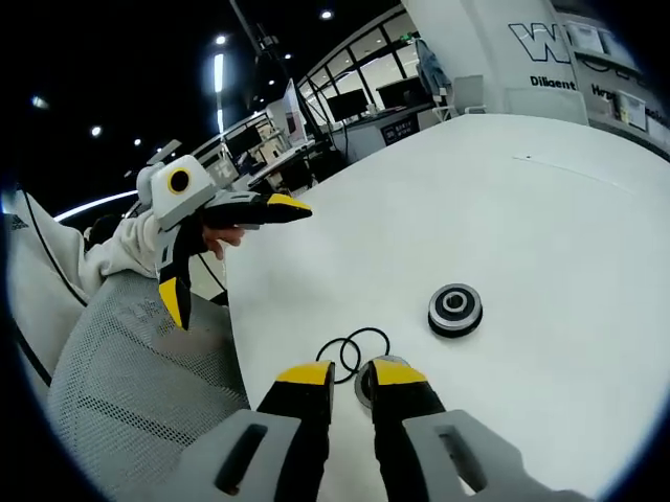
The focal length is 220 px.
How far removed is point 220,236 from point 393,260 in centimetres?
21.9

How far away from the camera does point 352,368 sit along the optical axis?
162 mm

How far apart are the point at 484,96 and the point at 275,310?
92.83 inches

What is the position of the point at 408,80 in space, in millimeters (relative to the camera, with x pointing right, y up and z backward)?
(915, 2573, -2353)

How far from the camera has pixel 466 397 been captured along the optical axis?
0.351 feet

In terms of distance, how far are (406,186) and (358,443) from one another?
15.04 inches

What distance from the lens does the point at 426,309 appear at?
17.7 cm

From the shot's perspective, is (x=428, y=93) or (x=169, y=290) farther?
(x=428, y=93)

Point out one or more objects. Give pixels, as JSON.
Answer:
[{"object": "bare silver metal wheel", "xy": [365, 390]}]

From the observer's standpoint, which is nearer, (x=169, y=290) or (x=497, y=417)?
(x=497, y=417)

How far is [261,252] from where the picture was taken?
0.413 m

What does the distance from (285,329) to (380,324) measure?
0.106 meters

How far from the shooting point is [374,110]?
192.8 centimetres

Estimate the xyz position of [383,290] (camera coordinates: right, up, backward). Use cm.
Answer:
(3.7, -3.3, -21.5)

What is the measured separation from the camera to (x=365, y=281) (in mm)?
234

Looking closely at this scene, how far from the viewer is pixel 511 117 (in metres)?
0.566

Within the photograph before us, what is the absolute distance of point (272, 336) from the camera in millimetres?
225

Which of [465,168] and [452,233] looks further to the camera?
[465,168]
